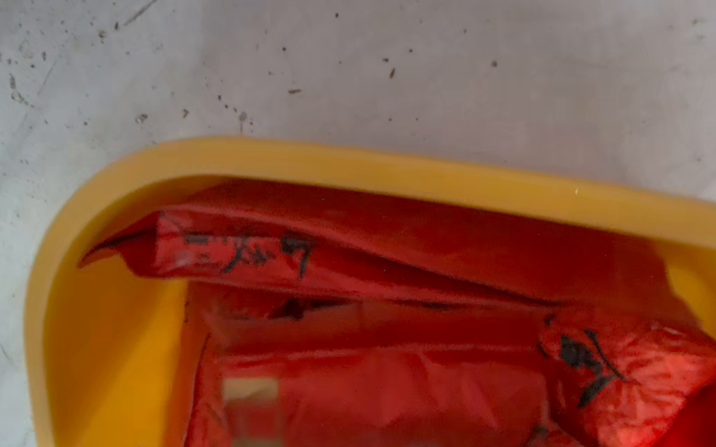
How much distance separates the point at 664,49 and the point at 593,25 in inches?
0.70

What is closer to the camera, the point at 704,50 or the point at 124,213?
the point at 124,213

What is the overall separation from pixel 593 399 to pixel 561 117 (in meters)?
0.066

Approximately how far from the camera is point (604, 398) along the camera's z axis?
0.339 feet

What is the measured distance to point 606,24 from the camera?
4.48 inches

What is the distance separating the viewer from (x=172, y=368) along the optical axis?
130 millimetres

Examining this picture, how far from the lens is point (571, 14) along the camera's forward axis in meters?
0.115

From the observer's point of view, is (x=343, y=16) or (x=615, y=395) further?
(x=343, y=16)

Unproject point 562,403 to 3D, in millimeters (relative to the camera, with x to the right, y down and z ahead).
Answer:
(47, 39, 107)

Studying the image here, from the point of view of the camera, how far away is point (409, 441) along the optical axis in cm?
7.8

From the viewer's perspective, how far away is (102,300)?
10.6cm

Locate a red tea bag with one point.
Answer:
[373,428]

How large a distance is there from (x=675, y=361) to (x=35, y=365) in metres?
0.136

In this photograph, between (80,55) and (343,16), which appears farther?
(80,55)

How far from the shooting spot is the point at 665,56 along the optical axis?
113mm

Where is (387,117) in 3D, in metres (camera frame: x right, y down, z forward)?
(0.008, -0.029, 0.133)

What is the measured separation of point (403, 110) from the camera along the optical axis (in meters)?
0.131
